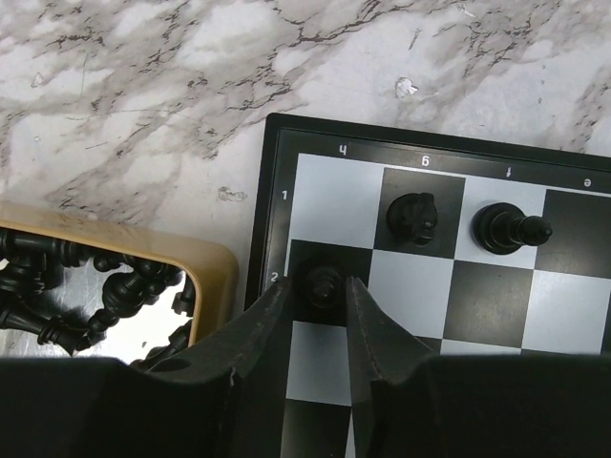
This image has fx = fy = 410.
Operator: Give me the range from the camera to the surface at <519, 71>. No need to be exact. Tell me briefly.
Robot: 7 inches or so.
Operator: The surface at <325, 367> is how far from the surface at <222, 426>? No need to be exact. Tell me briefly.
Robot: Straight line: 4 inches.
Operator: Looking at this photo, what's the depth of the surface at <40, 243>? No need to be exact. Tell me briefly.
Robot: I'd estimate 7 inches.
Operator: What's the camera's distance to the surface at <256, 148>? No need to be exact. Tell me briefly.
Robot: Looks like 7 inches.
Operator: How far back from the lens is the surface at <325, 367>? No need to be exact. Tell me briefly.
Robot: 6 inches, roughly.
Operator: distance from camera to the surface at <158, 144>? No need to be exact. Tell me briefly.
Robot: 7 inches from the camera.
